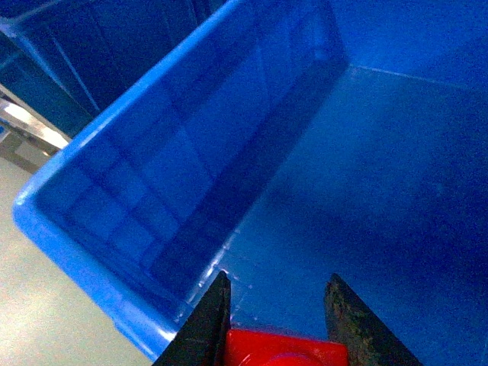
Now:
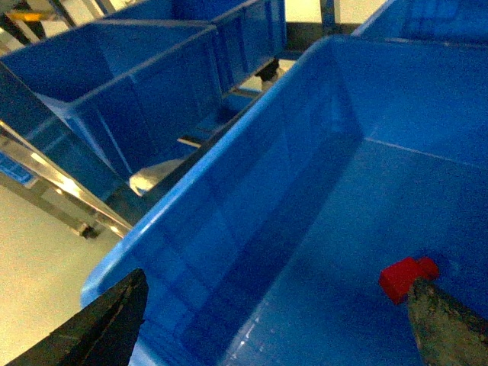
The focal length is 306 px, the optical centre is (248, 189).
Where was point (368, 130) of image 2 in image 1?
[354, 56]
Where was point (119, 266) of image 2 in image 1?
[60, 176]
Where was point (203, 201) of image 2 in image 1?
[163, 114]
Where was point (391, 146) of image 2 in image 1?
[377, 70]
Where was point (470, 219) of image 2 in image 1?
[457, 142]
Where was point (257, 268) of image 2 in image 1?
[230, 198]
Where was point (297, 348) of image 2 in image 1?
[271, 273]
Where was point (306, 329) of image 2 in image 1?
[280, 256]
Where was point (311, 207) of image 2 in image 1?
[290, 136]
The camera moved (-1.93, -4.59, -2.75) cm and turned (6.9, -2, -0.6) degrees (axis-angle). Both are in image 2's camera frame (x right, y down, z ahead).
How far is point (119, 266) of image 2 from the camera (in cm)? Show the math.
Same point in image 1: (60, 176)
Lens distortion: small
With the camera's turn undone = (60, 176) rotated by (-6.9, 2, 0.6) degrees = (74, 211)
Disparity in y = 211 - 266 = -55 px
Pixels from centre = 211 - 189 = 22 px
Depth = (focal length * move down - pixels from centre * move ahead) / disparity = (306 * (-4.59) - 22 * (-2.75)) / (-55) = (-1404.54 - (-60.5)) / (-55) = -1344.04 / (-55) = 24.4 cm
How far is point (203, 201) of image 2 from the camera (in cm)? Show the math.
Same point in image 1: (163, 114)
Lens distortion: small
With the camera's turn undone = (163, 114) rotated by (-6.9, 2, 0.6) degrees = (177, 152)
Disparity in y = 152 - 201 = -49 px
Pixels from centre = 152 - 189 = -37 px
Depth = (focal length * move down - pixels from centre * move ahead) / disparity = (306 * (-4.59) - (-37) * (-2.75)) / (-49) = (-1404.54 - 101.75) / (-49) = -1506.29 / (-49) = 30.7 cm
